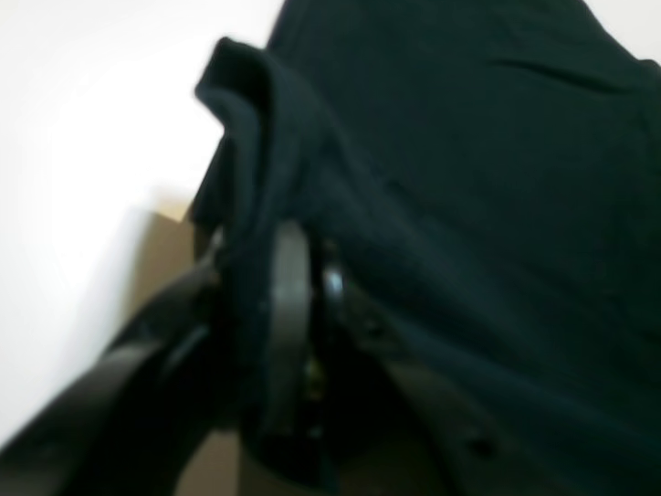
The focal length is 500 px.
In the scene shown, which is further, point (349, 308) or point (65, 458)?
point (349, 308)

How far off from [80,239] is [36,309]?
0.032 metres

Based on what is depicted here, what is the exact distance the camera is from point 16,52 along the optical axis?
201 mm

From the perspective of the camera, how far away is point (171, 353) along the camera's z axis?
78 millimetres

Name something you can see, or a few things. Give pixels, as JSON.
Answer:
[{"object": "black shirt", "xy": [561, 226]}]

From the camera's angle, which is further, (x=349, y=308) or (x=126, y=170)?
(x=126, y=170)

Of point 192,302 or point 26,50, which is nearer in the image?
point 192,302

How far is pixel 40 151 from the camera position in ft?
0.629

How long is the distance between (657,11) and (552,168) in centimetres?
23.9

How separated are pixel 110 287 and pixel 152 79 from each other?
10.0 cm

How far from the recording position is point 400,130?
261mm

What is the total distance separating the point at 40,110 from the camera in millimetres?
197

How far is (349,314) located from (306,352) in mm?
13

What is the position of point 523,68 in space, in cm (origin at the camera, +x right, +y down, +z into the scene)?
(11.1, -10.4, 31.9)

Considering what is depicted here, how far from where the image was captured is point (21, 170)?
0.186 m

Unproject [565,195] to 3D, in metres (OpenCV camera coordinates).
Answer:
(0.128, -0.028, 0.299)

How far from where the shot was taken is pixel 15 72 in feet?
0.648

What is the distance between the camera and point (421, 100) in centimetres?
27.4
